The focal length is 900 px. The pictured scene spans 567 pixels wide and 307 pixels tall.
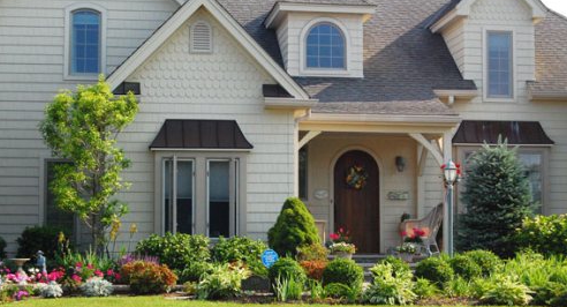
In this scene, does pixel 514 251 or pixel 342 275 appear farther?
pixel 514 251

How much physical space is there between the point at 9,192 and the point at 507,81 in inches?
460

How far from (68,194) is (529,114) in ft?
36.2

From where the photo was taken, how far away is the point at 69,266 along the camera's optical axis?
1553 cm

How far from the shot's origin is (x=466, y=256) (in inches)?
603

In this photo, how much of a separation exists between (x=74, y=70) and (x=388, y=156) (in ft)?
24.9

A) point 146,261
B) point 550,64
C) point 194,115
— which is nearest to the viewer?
point 146,261

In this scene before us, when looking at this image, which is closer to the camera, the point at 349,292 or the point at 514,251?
the point at 349,292

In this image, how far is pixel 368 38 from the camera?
22.5 metres

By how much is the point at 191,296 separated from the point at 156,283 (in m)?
0.69

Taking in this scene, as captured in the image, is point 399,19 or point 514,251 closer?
point 514,251

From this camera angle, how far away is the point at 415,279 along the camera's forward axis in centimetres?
1544

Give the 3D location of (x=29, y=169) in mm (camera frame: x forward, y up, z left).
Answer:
(19112, -329, 5371)

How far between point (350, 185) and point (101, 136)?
690cm

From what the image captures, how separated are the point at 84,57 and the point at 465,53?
28.8 ft

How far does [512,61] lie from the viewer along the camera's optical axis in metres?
21.5

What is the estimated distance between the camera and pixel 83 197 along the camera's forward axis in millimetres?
18845

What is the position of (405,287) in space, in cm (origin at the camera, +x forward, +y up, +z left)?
(1372, -203, -184)

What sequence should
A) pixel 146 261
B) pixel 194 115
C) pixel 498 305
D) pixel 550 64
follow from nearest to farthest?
pixel 498 305 → pixel 146 261 → pixel 194 115 → pixel 550 64

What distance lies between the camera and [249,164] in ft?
60.9

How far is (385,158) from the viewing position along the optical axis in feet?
71.0

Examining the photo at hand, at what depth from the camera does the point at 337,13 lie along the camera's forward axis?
2082cm

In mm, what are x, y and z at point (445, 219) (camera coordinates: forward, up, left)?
(18944, -1384, -3383)
